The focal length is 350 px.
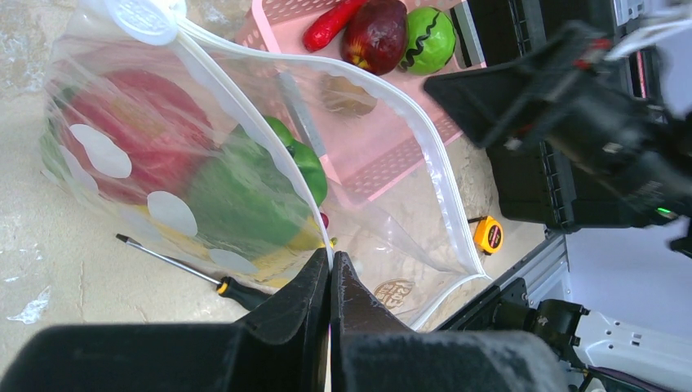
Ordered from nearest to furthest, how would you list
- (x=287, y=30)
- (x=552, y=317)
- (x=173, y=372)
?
(x=173, y=372), (x=287, y=30), (x=552, y=317)

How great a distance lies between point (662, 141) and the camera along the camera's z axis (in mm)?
239

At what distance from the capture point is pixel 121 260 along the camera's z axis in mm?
301

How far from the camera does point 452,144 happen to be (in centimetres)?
56.5

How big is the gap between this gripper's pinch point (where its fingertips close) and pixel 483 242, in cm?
49.7

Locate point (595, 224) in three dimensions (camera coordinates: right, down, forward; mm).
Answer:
(369, 40, 526)

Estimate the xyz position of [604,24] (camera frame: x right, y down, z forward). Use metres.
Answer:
(0.311, -0.212, 0.427)

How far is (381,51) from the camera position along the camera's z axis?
39.3 cm

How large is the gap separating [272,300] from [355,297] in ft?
0.070

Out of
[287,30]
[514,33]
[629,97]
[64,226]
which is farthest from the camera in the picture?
[514,33]

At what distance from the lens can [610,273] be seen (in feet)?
2.406

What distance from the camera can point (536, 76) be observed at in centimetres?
24.3

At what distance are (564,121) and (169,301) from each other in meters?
0.365

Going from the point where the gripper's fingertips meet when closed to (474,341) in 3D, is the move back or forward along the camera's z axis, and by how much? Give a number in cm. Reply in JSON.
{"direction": "back", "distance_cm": 11.6}

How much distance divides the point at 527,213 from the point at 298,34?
1.520 ft

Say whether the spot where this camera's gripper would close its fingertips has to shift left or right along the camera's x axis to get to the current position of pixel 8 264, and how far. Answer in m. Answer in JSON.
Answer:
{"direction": "left", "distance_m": 0.247}

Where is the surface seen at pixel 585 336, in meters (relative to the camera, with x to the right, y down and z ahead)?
(0.325, 0.193, 0.482)

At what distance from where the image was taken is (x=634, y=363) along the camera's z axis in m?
0.436

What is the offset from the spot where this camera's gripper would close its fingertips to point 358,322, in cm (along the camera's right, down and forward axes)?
(0.9, 0.3, -7.3)

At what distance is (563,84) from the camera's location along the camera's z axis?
23.9 cm

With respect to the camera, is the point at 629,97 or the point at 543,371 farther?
the point at 629,97

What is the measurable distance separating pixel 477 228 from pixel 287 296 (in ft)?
1.827

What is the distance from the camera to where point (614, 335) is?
46.4 cm

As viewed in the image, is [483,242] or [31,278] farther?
[483,242]

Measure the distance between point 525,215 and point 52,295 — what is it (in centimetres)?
62.9

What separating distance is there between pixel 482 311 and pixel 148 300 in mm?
508
